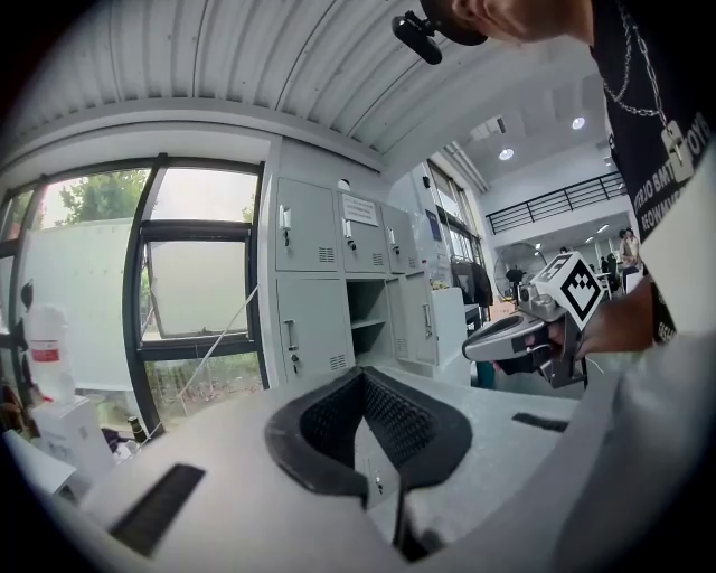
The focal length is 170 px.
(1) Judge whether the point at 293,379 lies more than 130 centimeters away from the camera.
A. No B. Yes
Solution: A.
